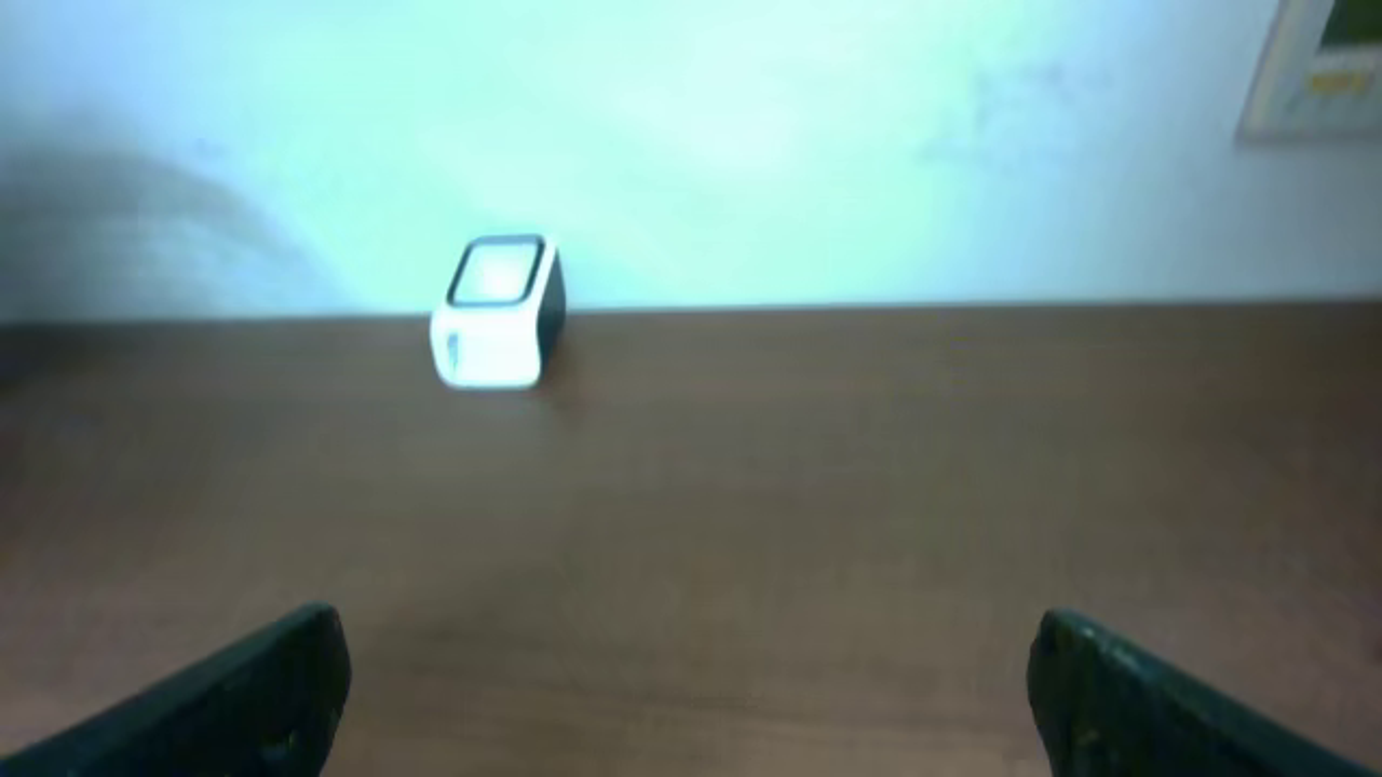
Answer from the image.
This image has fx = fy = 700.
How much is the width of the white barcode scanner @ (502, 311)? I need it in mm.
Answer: 109 millimeters
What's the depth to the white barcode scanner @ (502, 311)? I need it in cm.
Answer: 55.1 centimeters
